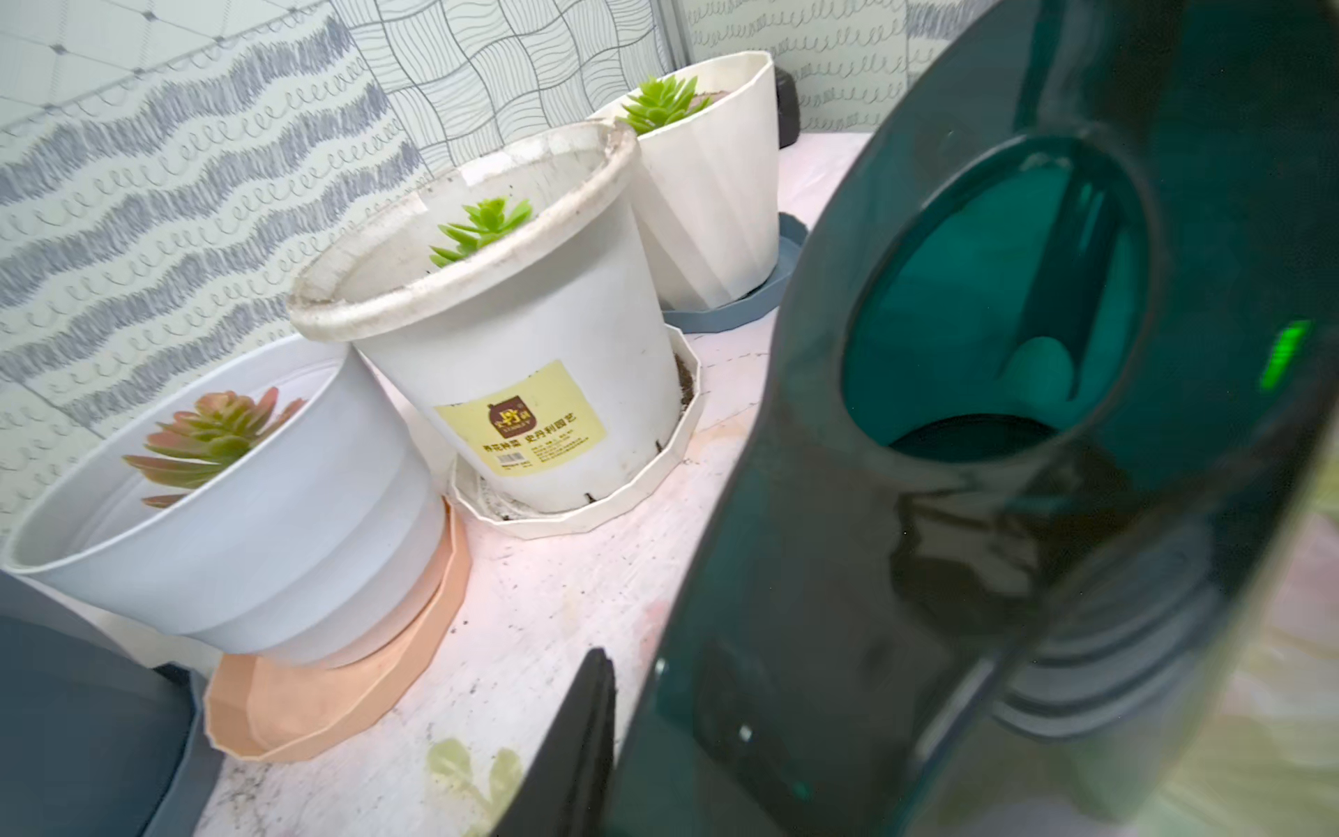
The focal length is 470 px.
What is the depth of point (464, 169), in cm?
27.7
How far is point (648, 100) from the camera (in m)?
0.294
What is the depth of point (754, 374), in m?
0.286
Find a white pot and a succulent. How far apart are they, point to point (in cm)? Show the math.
White pot: pixel (281, 565), depth ≈ 17.8 cm
Succulent: pixel (206, 437), depth ≈ 19.3 cm
Offset across the image ≈ 6.2 cm
Depth offset = 19.3 − 17.8 = 1.5 cm
Total distance = √(offset across the image² + depth offset²) = √(6.2² + 1.5²) = 6.4 cm
